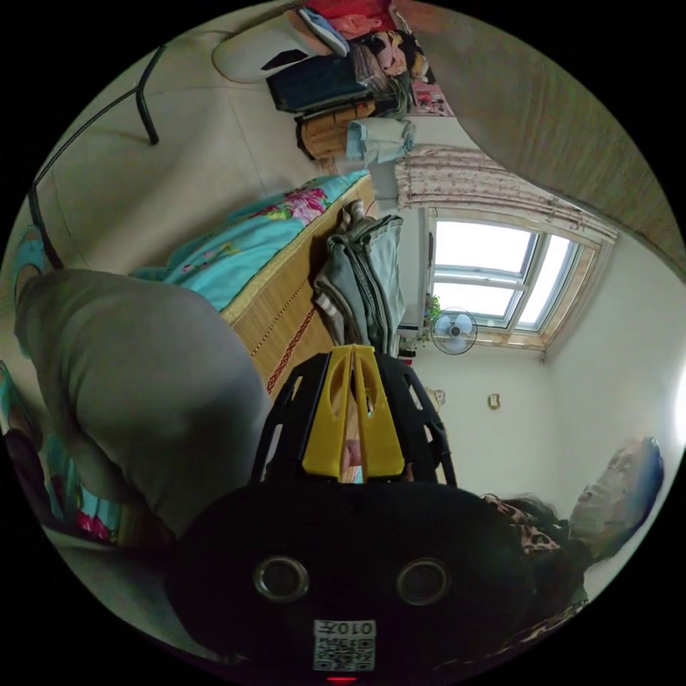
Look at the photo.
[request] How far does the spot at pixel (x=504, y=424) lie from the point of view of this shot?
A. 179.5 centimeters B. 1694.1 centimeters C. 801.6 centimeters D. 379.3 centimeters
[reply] A
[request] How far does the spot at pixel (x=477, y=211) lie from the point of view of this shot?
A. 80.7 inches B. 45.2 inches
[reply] B
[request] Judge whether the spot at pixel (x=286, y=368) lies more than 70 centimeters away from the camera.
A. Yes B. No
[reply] B
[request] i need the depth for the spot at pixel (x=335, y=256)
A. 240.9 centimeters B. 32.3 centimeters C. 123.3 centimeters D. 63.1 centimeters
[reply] B
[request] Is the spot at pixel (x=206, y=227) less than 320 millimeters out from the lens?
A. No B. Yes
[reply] A
